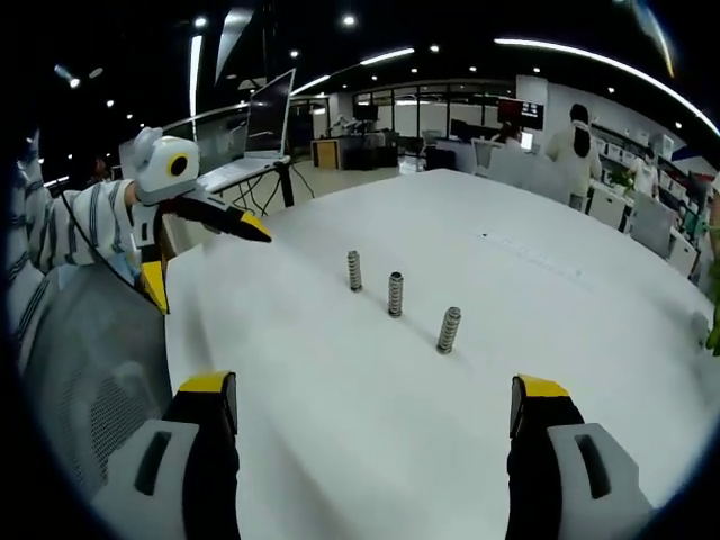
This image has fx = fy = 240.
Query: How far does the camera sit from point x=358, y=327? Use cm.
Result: 27.1
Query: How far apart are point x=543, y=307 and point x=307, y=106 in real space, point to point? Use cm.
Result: 669.0
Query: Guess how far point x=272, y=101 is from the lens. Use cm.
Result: 48.3
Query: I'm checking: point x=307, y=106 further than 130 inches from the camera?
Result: Yes
